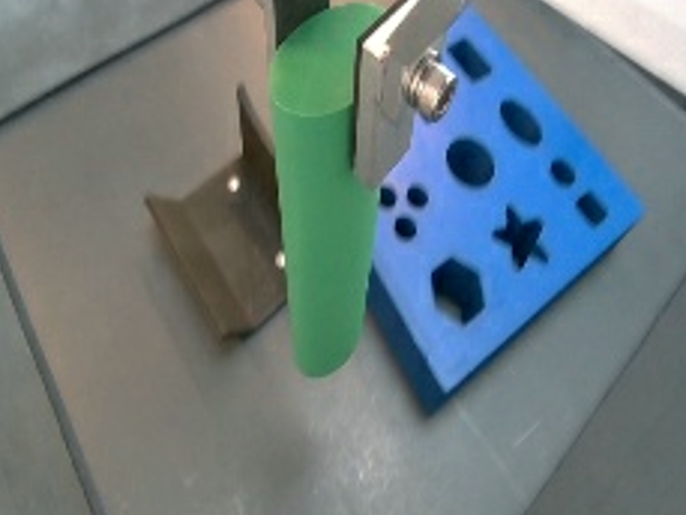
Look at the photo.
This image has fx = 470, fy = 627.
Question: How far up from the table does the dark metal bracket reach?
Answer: It's 50 mm tall.

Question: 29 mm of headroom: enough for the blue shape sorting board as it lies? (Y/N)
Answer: N.

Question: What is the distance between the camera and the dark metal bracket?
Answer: About 418 mm from the camera.

